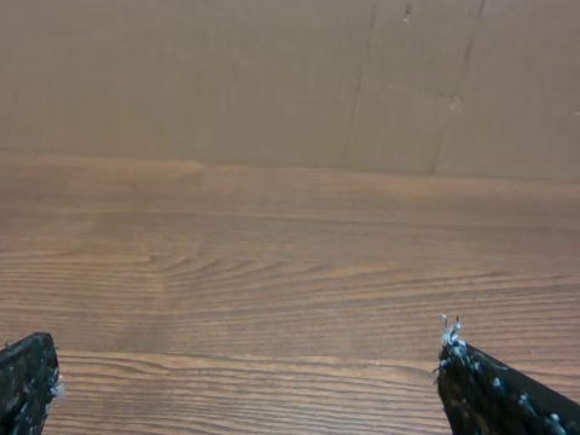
[request] Determine whether point (496, 193) is located at a distance greater than 55 inches from the camera. (Y/N)
[reply] N
[request] Locate the cardboard wall with one point.
[reply] (253, 74)
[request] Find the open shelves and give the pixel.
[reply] Not in this picture
[request] In this picture, how far from the camera is point (395, 290)? I need it in inches. Roughly is fine. Spell it out.
[reply] Fifteen inches
